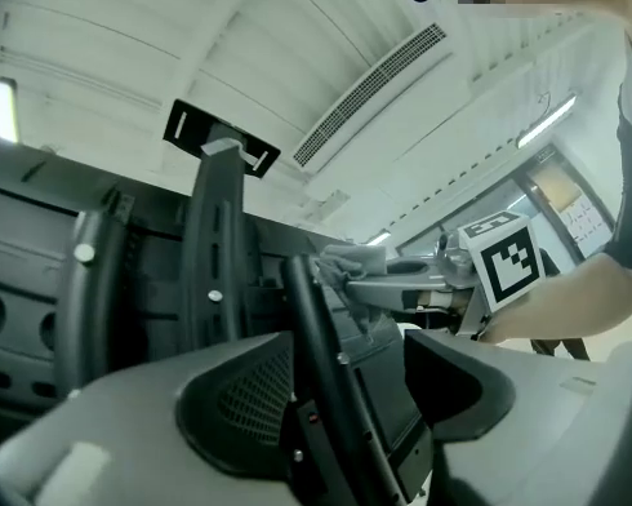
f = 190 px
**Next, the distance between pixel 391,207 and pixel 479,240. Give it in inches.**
119.0 in

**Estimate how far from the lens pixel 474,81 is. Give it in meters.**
1.082 m

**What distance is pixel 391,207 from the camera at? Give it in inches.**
113.0 in

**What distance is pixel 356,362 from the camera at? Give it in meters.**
0.284 m

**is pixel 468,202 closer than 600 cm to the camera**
Yep

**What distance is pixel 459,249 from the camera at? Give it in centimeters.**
16.8 cm

